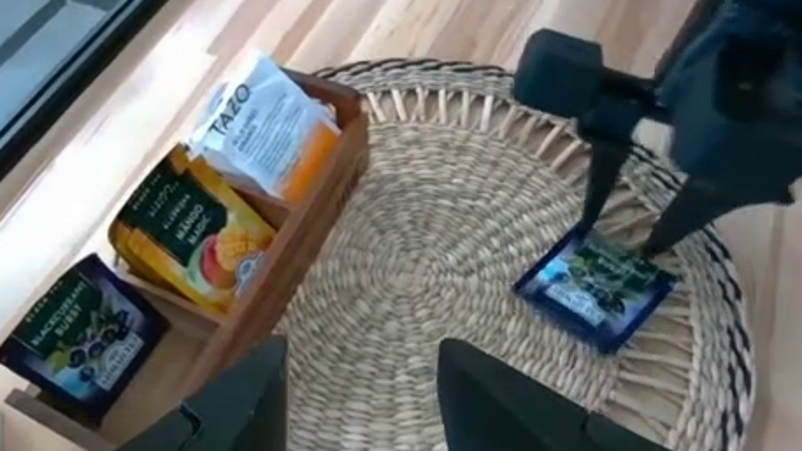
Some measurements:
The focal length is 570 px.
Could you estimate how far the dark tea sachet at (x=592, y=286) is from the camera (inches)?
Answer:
12.5
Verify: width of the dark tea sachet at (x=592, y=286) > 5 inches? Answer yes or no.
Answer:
No.
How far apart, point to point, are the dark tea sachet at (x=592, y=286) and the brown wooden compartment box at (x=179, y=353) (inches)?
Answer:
9.1
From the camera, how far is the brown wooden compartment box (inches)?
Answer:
12.1
